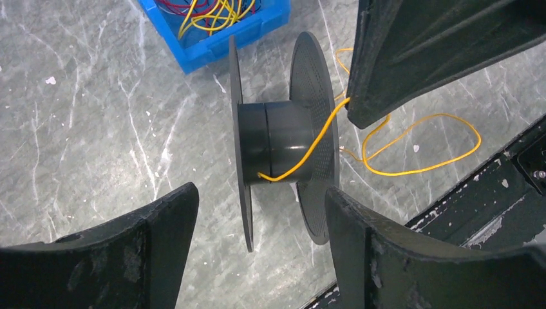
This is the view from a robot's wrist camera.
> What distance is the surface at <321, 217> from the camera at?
23.2 cm
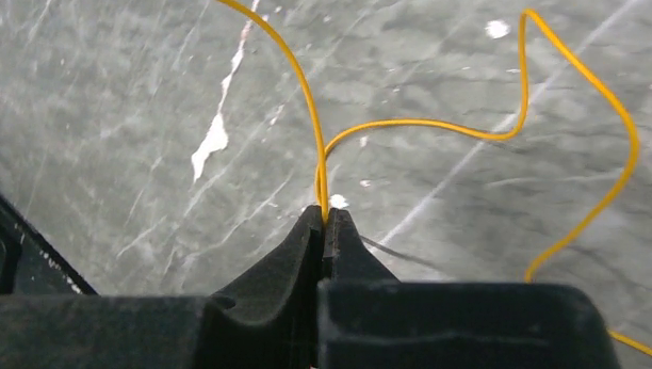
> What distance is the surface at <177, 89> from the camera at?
25.7 cm
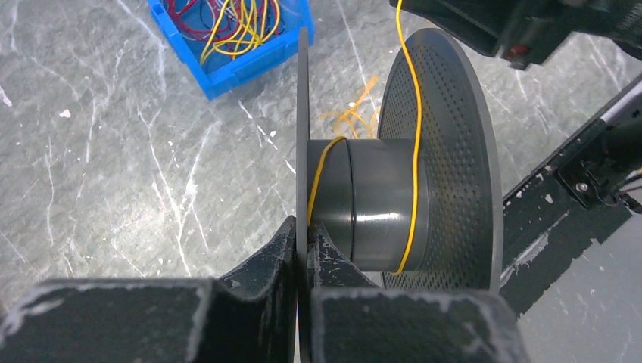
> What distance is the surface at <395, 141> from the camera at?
18.1 cm
